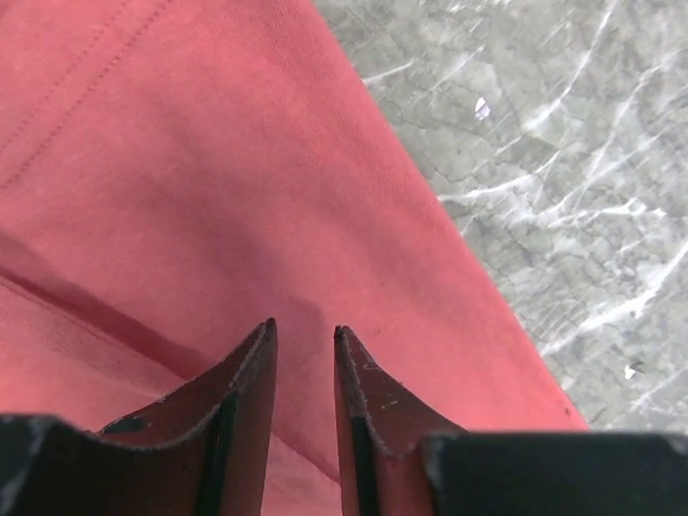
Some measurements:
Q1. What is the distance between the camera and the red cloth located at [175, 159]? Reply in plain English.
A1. Roughly 14.5 cm from the viewpoint.

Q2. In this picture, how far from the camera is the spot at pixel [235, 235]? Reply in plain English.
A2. Estimated at 15.8 cm.

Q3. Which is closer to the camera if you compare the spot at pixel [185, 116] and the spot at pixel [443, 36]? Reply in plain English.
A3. It looks like the spot at pixel [185, 116] is nearer.

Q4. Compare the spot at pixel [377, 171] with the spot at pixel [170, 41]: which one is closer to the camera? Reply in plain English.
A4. That would be the spot at pixel [170, 41].

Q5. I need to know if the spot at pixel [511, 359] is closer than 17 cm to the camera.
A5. Nope.

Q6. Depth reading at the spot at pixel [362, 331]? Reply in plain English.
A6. The depth is 18.9 cm.

